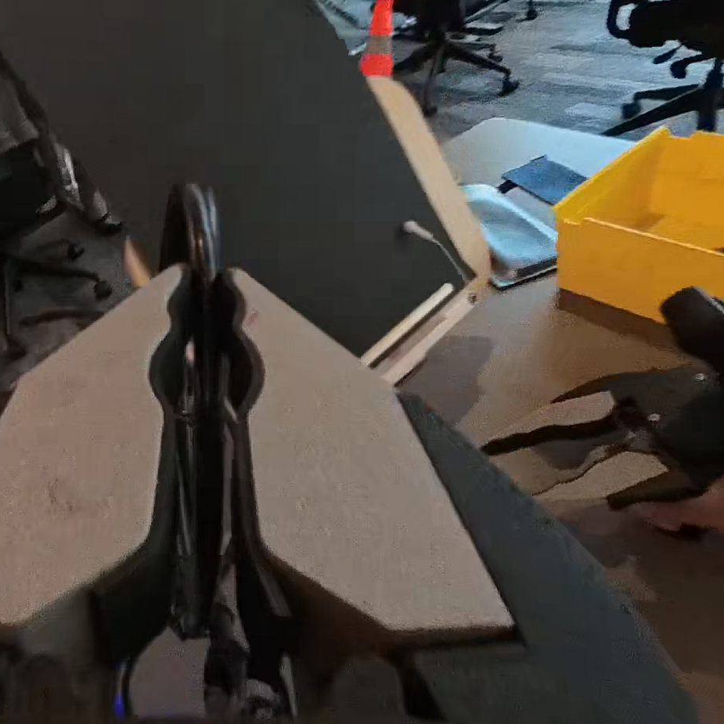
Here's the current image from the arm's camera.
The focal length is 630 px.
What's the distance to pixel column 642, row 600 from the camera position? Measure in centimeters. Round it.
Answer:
50 centimeters
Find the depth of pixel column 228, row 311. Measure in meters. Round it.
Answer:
0.12 meters
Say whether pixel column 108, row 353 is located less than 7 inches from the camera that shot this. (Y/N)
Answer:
Y
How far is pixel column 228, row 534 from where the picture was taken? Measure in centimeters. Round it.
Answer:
29 centimeters
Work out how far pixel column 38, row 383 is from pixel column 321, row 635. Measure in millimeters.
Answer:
54 millimeters
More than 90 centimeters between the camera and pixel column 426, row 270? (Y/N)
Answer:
N
